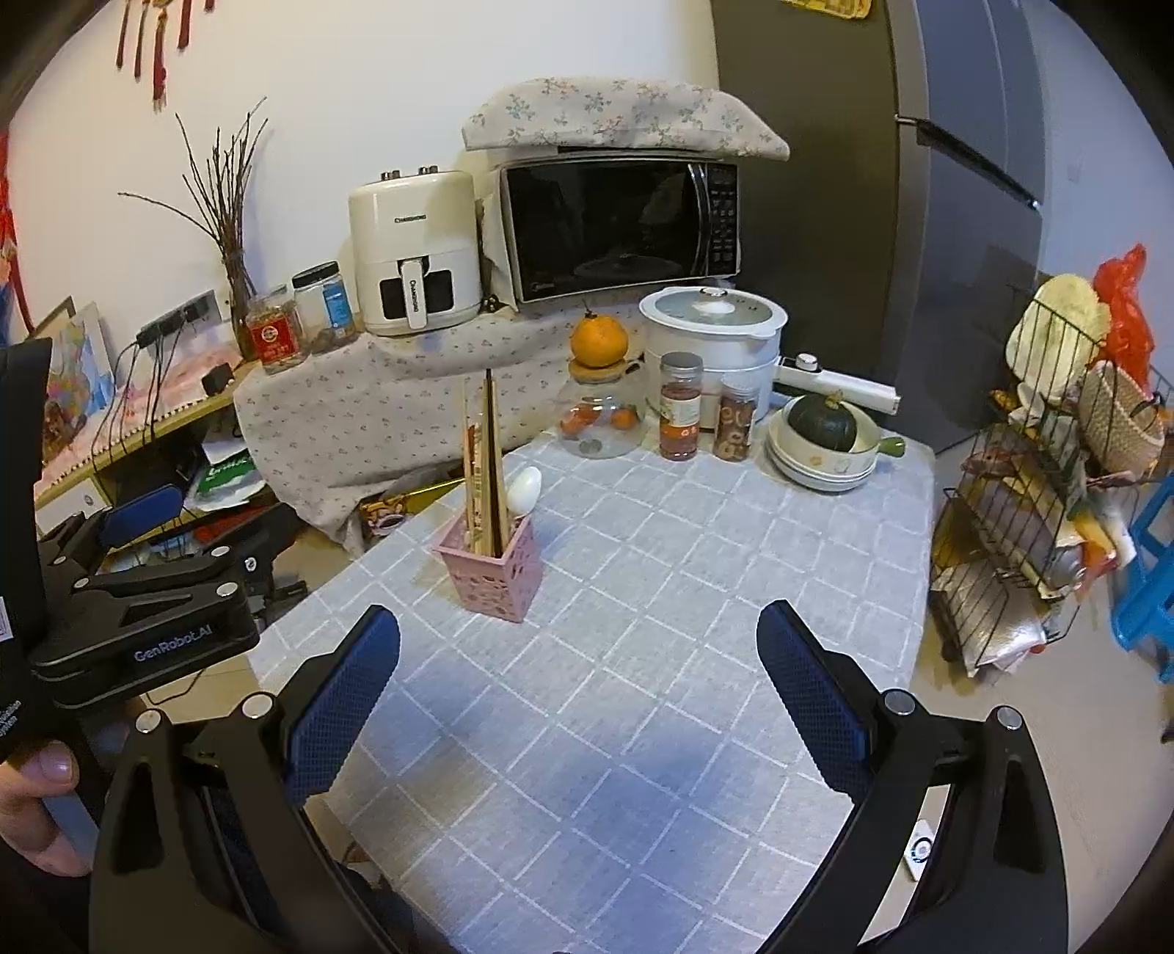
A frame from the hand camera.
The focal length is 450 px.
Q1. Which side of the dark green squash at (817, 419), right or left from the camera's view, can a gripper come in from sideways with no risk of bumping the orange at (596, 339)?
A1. right

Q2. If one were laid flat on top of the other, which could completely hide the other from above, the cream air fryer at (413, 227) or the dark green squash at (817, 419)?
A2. the cream air fryer

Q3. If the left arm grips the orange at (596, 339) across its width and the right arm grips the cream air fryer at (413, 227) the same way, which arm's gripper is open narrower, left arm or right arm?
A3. left arm

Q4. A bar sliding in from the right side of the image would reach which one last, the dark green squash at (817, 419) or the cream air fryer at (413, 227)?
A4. the cream air fryer

